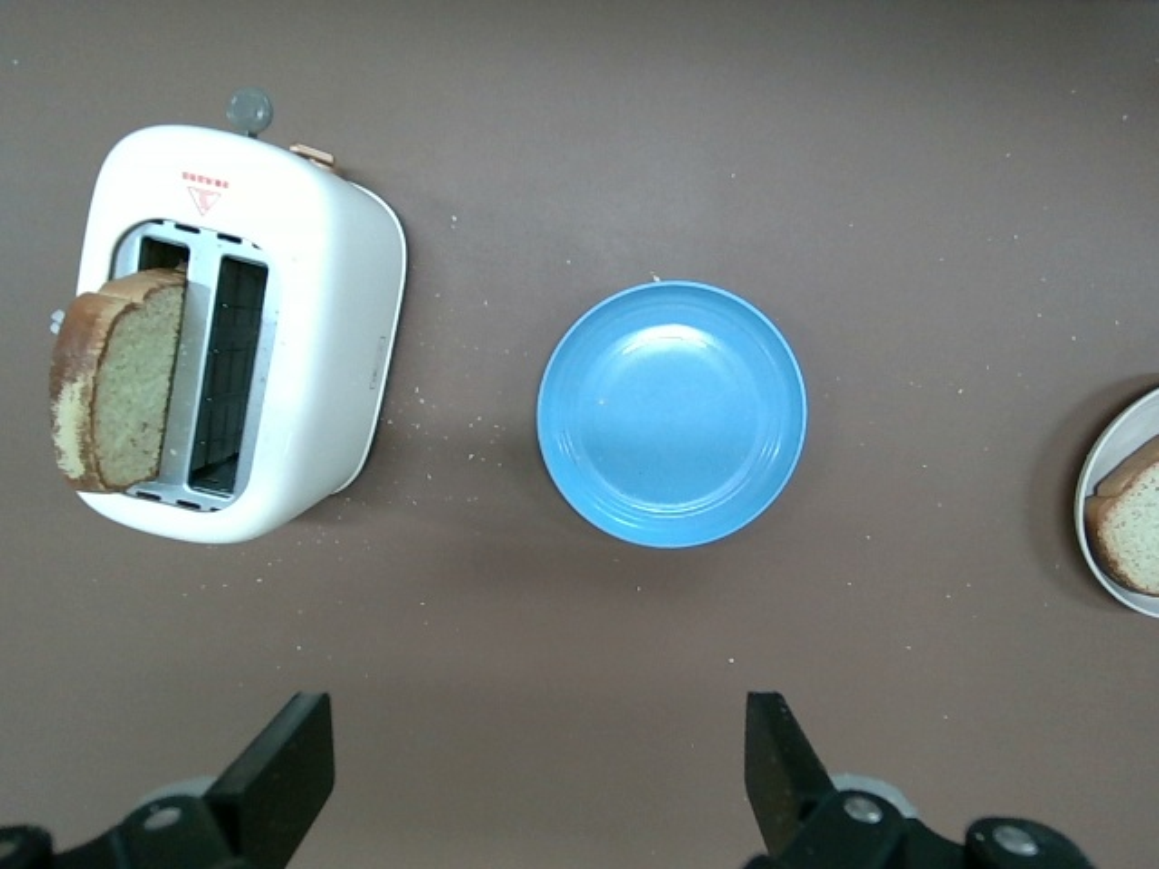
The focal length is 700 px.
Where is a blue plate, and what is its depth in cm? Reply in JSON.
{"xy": [674, 411], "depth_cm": 53.4}
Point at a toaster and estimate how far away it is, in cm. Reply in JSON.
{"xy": [292, 254], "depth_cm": 36.0}
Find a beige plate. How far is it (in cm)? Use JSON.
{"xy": [1129, 442], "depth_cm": 54.2}
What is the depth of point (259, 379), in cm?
37.0
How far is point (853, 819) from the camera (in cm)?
10.1
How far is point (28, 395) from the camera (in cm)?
53.2
